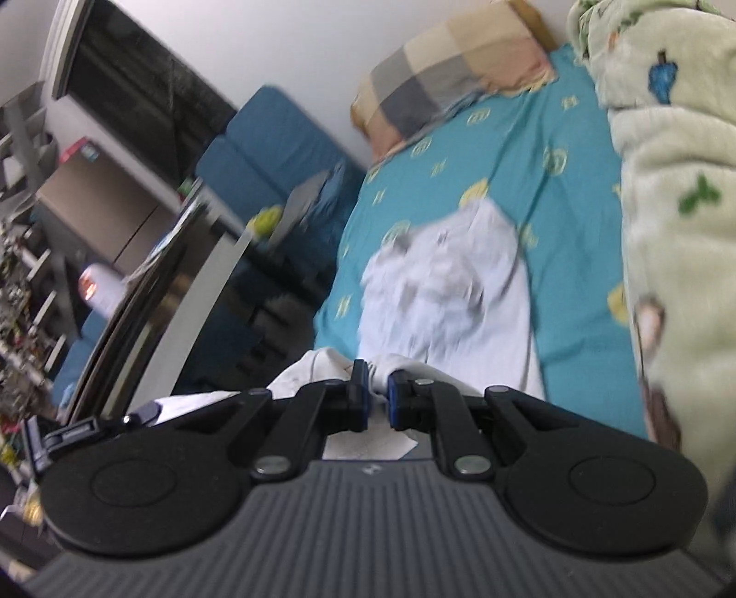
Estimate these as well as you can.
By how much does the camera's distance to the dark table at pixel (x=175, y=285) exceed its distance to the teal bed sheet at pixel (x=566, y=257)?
approximately 42.5 centimeters
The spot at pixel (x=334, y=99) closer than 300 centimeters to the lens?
yep
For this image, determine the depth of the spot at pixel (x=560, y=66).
approximately 70.8 centimeters
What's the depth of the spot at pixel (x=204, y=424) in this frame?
approximately 7.3 centimeters
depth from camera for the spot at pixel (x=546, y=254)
approximately 44.0 centimeters
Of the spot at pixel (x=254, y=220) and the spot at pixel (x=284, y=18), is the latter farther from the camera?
nope
